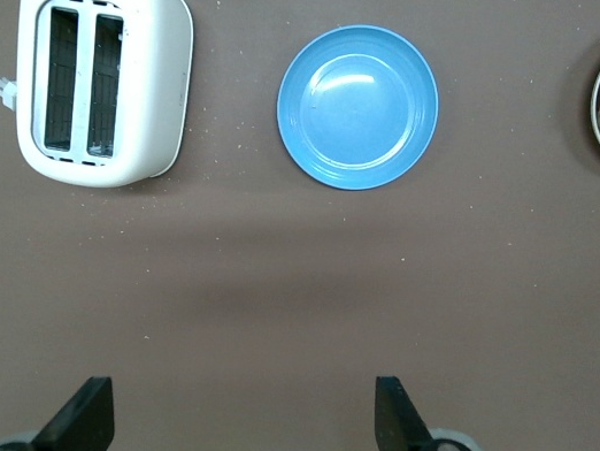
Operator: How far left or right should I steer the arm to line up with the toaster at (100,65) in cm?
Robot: left by 15.8
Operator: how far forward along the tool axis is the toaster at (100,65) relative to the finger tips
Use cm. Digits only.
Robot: 28.0
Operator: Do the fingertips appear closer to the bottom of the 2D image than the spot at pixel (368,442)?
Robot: no
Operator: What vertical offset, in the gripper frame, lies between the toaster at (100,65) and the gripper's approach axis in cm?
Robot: up by 18.6
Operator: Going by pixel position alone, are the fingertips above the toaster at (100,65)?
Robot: no
